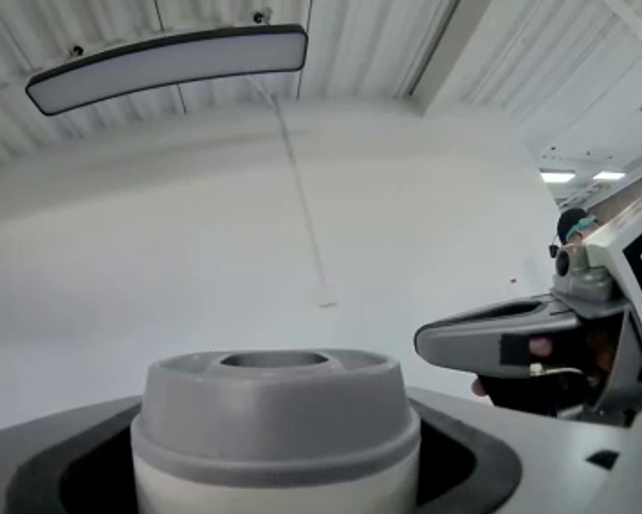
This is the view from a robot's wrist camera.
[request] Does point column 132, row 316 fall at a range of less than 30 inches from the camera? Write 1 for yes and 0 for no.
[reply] 0
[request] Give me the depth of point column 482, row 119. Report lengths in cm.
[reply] 181.0 centimeters.
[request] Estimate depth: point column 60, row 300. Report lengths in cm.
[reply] 89.0 centimeters from the camera.
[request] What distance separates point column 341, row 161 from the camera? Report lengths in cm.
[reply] Approximately 140.4 centimeters.
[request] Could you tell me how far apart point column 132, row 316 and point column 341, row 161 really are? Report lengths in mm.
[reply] Around 1265 millimeters.
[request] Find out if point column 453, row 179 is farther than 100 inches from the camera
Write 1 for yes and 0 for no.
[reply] 0
